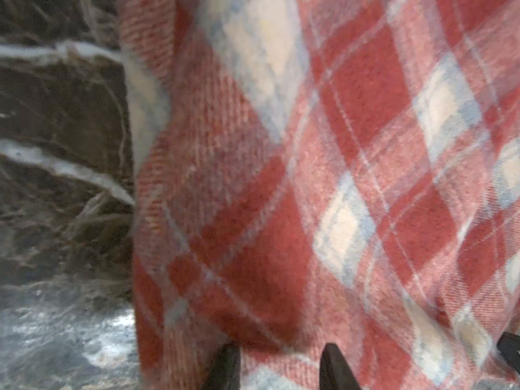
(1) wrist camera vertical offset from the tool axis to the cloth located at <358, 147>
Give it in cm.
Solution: 5.4 up
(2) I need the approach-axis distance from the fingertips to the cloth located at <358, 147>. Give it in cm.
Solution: 5.4
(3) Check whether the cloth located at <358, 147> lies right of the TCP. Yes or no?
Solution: Yes
